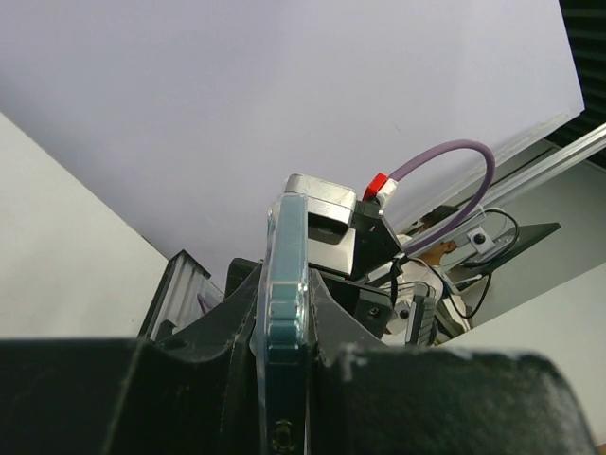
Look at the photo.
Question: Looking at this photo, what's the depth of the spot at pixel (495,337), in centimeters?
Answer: Close to 233.0 cm.

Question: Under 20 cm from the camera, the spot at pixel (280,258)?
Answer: Yes

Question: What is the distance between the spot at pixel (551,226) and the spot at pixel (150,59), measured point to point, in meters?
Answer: Best guess: 0.779 m.

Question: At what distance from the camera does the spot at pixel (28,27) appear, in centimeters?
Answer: It's about 60.0 cm away.

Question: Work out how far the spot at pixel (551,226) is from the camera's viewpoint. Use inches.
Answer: The camera is 26.4 in from the spot at pixel (551,226).

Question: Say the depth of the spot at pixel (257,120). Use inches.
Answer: Approximately 29.0 in.

